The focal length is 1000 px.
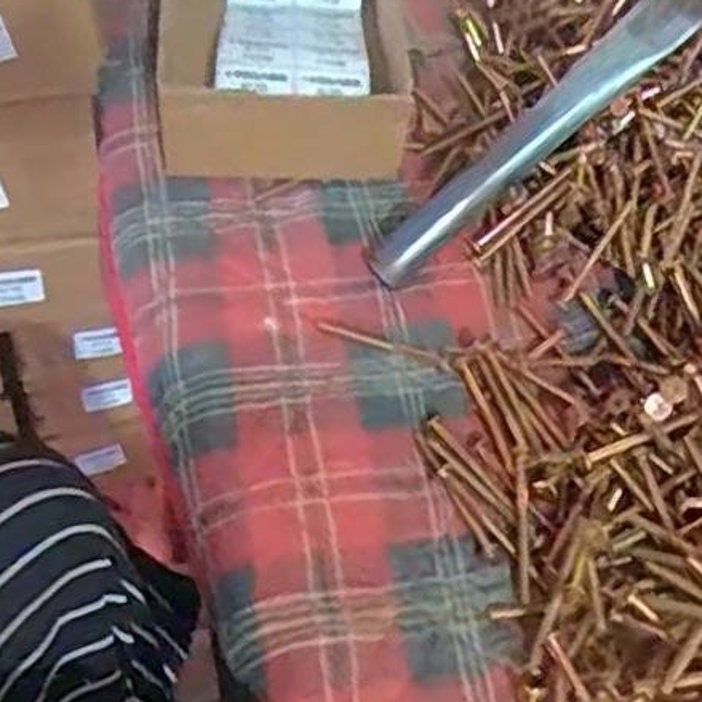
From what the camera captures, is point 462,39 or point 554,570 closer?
point 554,570

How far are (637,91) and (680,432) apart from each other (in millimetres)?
212

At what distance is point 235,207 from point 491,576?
245 millimetres

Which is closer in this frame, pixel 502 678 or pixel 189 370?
pixel 502 678

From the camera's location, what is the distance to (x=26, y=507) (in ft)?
1.19

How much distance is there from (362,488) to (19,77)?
29.4 cm

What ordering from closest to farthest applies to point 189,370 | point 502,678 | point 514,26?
point 502,678 → point 189,370 → point 514,26

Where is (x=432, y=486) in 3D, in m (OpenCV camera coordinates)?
(0.038, 0.062, 0.464)

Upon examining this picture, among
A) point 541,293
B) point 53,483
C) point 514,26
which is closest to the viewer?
point 53,483

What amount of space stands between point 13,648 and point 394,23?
1.552 ft

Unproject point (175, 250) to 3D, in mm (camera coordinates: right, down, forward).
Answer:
(-93, -54, 534)

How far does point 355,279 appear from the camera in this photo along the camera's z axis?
0.54 metres

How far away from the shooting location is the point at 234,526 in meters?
0.45

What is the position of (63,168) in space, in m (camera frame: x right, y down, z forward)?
(-0.165, -0.105, 0.577)

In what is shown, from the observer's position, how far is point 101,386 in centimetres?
80.8

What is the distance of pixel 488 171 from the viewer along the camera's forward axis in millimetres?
529

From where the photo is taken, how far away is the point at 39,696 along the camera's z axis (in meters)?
0.37

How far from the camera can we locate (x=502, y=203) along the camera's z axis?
55.4cm

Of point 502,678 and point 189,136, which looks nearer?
point 502,678

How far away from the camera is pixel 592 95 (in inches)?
20.42

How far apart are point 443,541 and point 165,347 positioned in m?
0.17

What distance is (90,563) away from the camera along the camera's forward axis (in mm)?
388

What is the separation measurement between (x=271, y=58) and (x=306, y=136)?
64 mm
